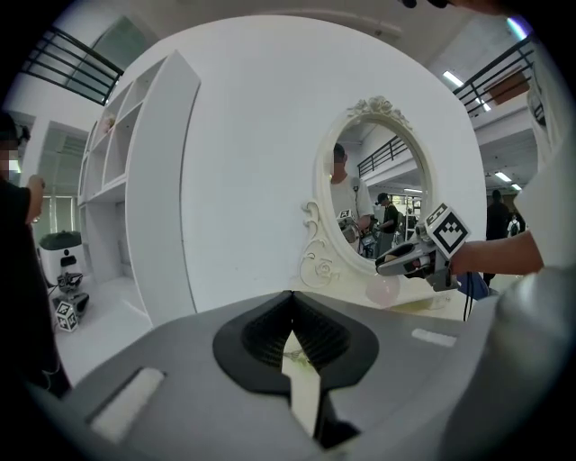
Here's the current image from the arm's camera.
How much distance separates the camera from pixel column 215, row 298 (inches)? 21 in
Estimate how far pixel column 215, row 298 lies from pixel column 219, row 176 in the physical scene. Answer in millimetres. 530 mm
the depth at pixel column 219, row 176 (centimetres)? 47 cm
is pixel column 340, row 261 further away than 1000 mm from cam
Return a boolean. False
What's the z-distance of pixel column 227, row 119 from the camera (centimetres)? 44 cm
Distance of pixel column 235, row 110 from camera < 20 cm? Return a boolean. False
